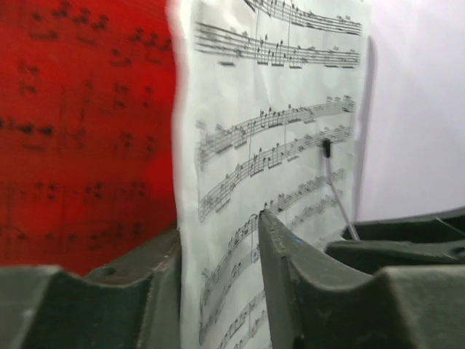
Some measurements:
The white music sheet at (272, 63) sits 3 inches from the gripper's fingertips.
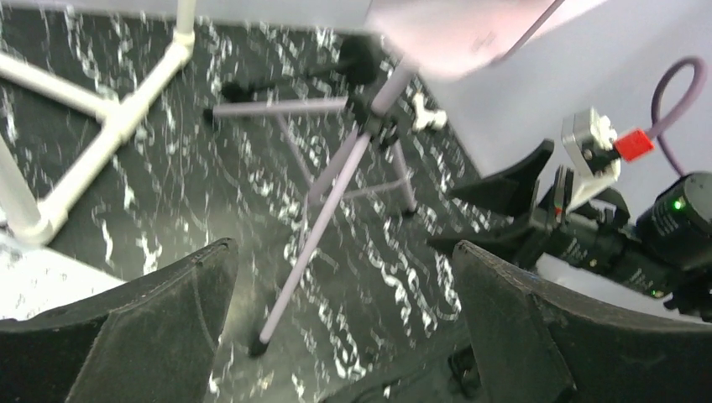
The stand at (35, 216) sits 16 inches from the gripper's fingertips.
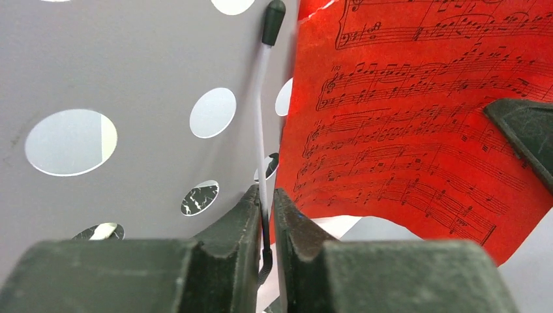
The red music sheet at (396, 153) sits 5 inches from the gripper's fingertips.
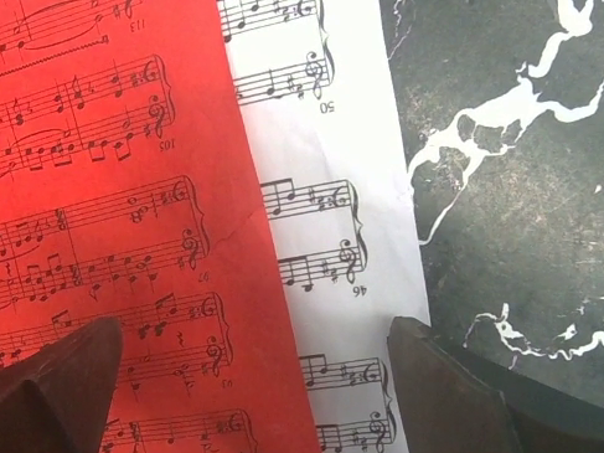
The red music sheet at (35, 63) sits 4 inches from the gripper's fingertips.
